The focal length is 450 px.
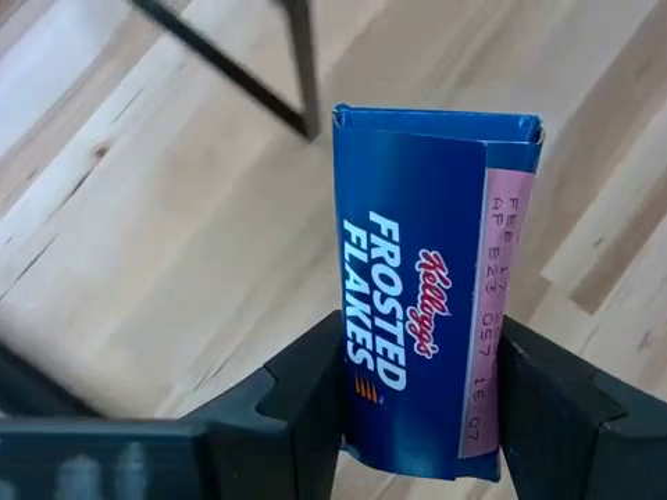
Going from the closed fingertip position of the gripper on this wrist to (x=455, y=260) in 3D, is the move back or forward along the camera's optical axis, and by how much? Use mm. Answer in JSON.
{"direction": "back", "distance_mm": 32}

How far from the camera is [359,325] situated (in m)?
0.083

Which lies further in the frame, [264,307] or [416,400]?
[264,307]

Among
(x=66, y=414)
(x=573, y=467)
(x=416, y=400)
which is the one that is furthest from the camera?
(x=66, y=414)

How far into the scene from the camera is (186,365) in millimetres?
269

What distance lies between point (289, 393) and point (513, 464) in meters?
0.047

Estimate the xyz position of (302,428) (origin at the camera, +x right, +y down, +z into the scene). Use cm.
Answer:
(-0.4, 2.5, 6.3)

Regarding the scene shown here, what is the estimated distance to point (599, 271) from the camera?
0.268 metres

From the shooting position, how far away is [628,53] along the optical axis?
0.892 feet

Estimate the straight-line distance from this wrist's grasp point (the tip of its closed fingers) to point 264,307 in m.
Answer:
0.174

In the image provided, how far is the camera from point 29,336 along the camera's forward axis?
0.271m

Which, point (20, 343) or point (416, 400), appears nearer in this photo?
point (416, 400)

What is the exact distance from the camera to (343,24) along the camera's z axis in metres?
0.274

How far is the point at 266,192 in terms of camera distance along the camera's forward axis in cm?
27.2

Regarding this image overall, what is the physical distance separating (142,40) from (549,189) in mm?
261

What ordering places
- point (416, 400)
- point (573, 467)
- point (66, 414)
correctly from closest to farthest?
point (573, 467) < point (416, 400) < point (66, 414)

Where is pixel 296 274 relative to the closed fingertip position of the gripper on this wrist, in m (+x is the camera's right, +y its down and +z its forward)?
(-0.042, -0.006, 0.162)

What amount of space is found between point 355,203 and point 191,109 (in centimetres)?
22.5

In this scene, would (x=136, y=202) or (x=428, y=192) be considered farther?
(x=136, y=202)

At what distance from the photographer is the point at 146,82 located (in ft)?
0.901

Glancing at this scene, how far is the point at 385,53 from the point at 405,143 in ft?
0.738

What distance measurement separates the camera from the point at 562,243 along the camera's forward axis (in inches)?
10.59

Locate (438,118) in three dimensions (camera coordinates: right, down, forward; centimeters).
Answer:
(1.9, -2.3, 7.9)

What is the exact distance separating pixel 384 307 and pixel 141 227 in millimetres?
227

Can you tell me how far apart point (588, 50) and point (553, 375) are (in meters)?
0.283

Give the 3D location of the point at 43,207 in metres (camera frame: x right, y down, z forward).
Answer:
(-0.164, -0.024, 0.273)

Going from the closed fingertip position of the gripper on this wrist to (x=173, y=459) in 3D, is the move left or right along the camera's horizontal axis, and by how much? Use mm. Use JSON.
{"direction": "left", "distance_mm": 34}
